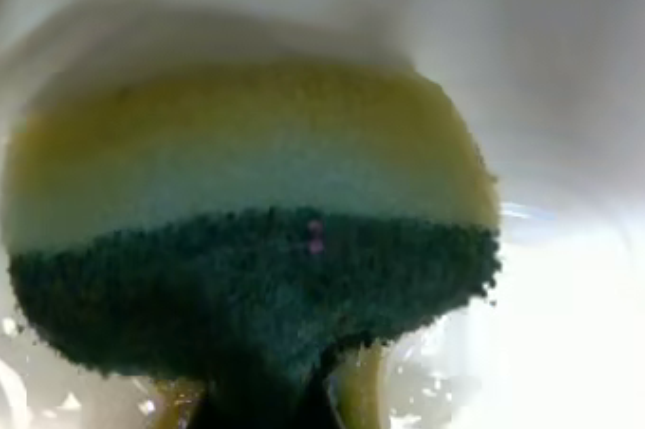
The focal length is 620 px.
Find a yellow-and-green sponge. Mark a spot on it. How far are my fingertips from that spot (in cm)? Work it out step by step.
Where the fingertips would meet: at (265, 390), depth ≈ 9.5 cm
Yellow-and-green sponge: at (253, 217), depth ≈ 8.1 cm
Ahead = object depth - fingertip depth = 8.1 - 9.5 = -1.4 cm
Right of the fingertips ≈ -0.1 cm
Down from the fingertips ≈ -2.8 cm
Total distance = √(ahead² + right² + down²) = √((-1.4)² + (-0.1)² + (-2.8)²) = 3.1 cm
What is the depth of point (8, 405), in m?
0.10
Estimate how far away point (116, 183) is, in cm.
8.1
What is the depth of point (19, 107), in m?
0.08
